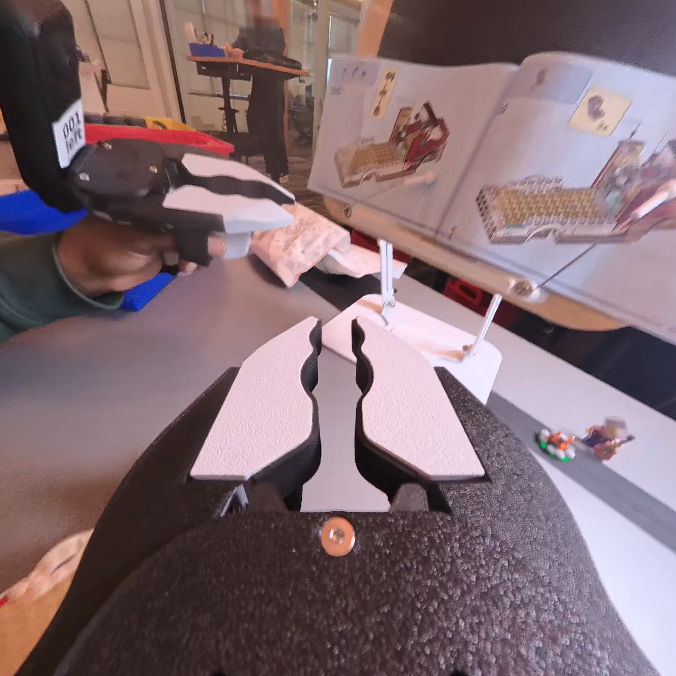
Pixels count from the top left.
Q1. How far apart, point to point, are the silver screw at x=337, y=538 and the point at x=628, y=456 (cm)? A rough figure will do. Just the number.
A1. 40

Q2. How far apart, point to point, are the white label at x=68, y=134 and the dark green sleeve at x=25, y=289 (cm)? A rough figure will do. Just the number.
A2. 13

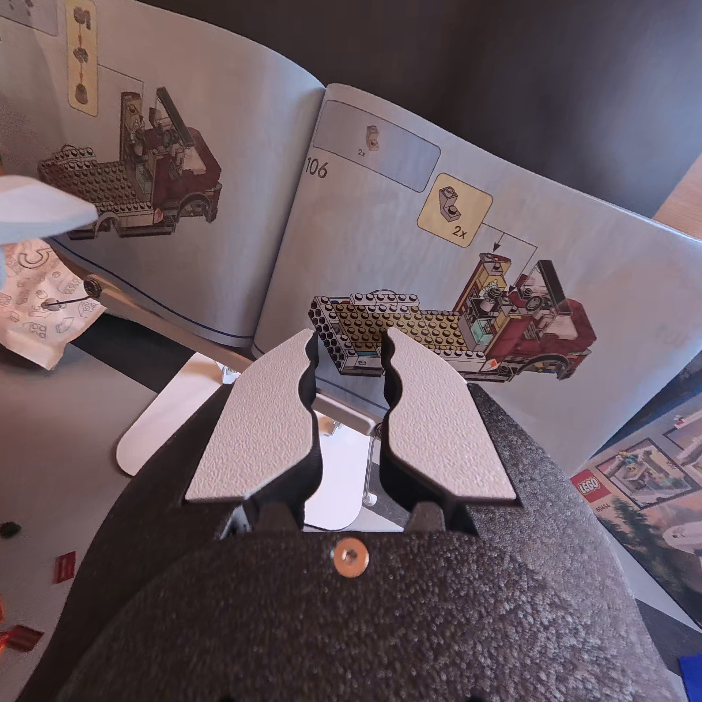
Q3. How far apart, point to point, are the point at x=80, y=429 and the crumpled printed paper bag at x=45, y=296 (cm)? A rough figure will do. Just the number.
A3. 14

Q4. How far apart, point to point, are the point at x=599, y=17 and the point at x=251, y=486 (cm)? A rough figure will do. Just the number.
A4. 18

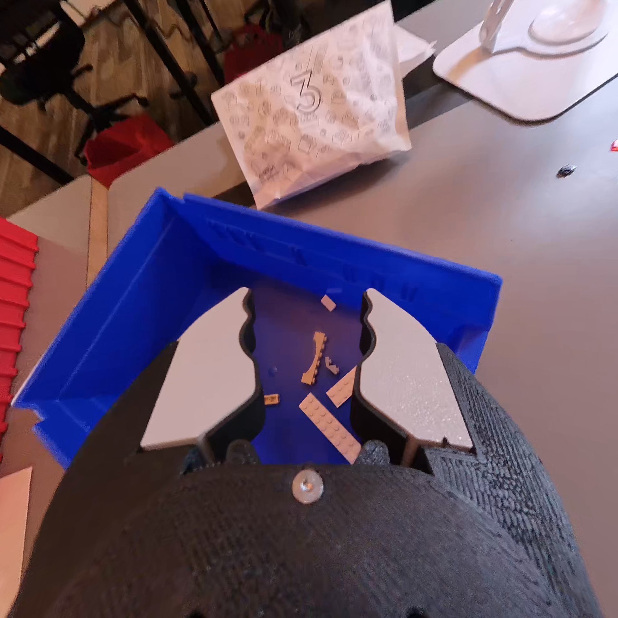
Q5. How far apart, point to point, are the long plate at x=329, y=423 and the point at x=511, y=292 (cm)? A rough figure will do. Just the number.
A5. 19

Q6. How far apart, point to point, are the blue bin at x=133, y=301 and the point at x=230, y=159 (cm)? A rough figure will do. Just the number.
A6. 26

